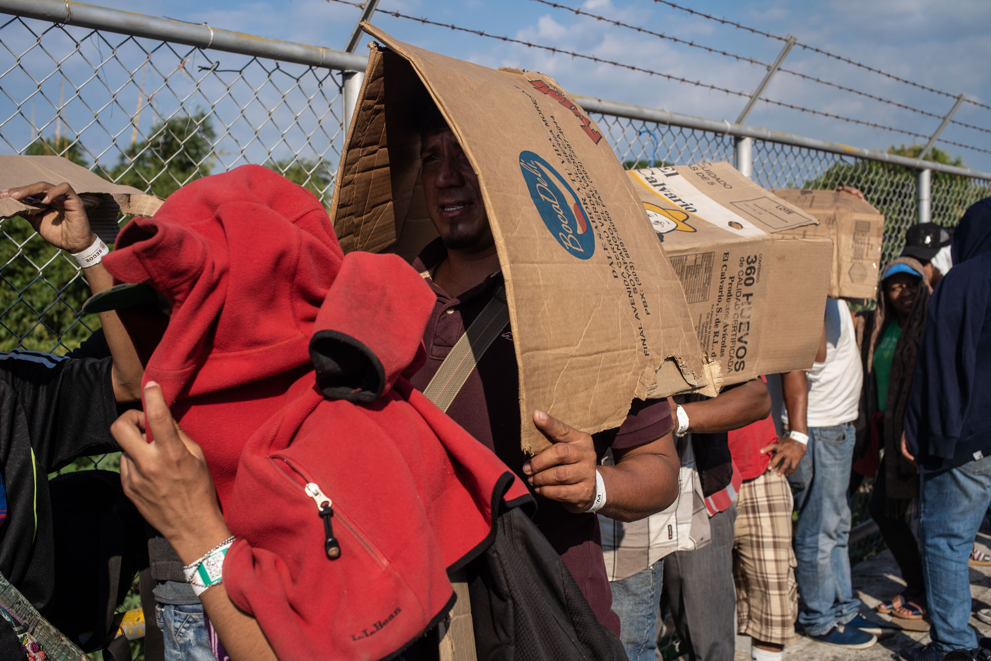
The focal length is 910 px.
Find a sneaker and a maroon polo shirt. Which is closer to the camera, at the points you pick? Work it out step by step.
Sneaker: at (847, 637), depth: about 318.7 cm
Maroon polo shirt: at (501, 424), depth: about 152.4 cm
Depths: 152.4 < 318.7
Answer: maroon polo shirt
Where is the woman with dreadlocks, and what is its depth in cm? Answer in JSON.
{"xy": [889, 418], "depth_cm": 324.5}
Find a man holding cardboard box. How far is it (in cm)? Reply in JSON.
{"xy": [499, 381], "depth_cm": 152.7}
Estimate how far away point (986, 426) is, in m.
2.73
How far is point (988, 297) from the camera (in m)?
2.75
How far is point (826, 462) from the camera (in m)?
3.18
